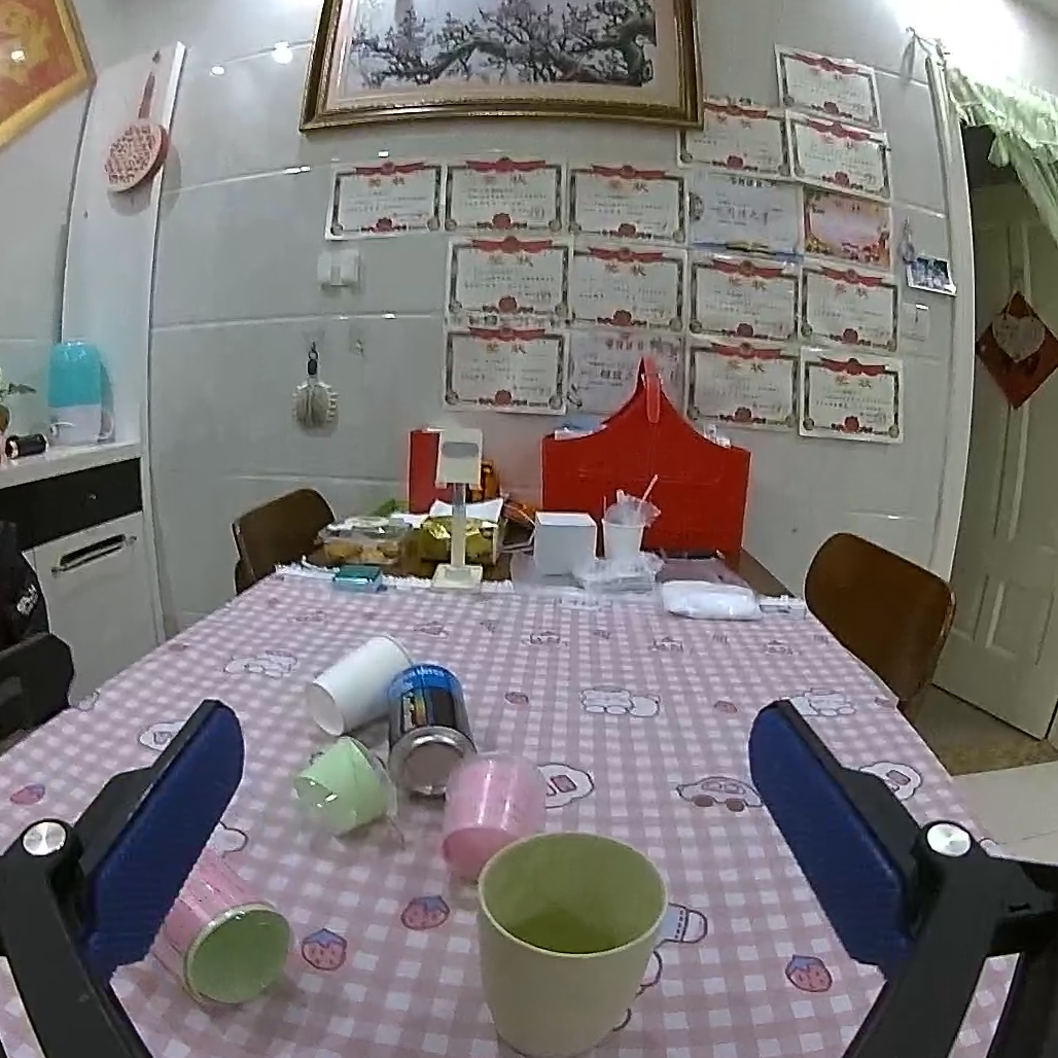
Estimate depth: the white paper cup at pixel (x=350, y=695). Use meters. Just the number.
0.519
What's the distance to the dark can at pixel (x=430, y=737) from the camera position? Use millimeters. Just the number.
433
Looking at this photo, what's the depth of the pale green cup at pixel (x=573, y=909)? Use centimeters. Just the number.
27.1
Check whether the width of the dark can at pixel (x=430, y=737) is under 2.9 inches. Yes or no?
Yes
